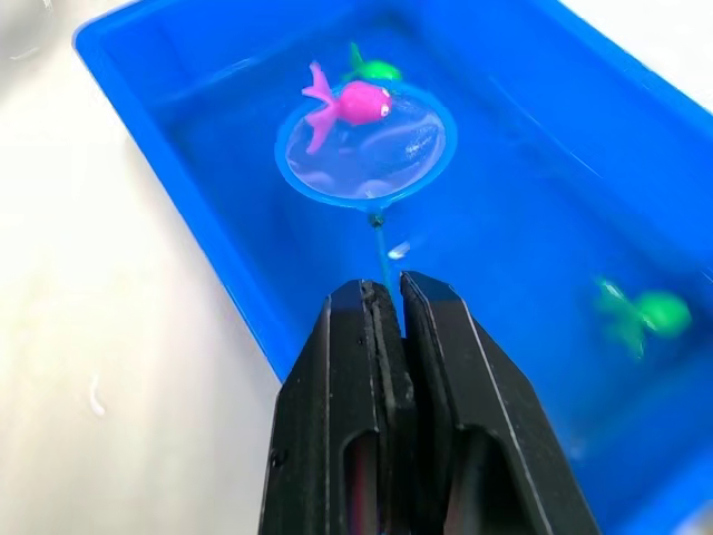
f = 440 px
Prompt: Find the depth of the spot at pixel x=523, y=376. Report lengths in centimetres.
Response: About 6.3 centimetres

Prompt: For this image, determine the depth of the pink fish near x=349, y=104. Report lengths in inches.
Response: About 7.3 inches

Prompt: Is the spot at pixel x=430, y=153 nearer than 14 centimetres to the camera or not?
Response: No

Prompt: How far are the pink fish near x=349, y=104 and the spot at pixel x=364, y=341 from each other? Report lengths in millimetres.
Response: About 144 millimetres

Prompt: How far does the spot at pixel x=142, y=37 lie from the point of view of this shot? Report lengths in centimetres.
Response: About 22.6 centimetres

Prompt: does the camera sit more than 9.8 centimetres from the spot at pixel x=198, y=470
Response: Yes

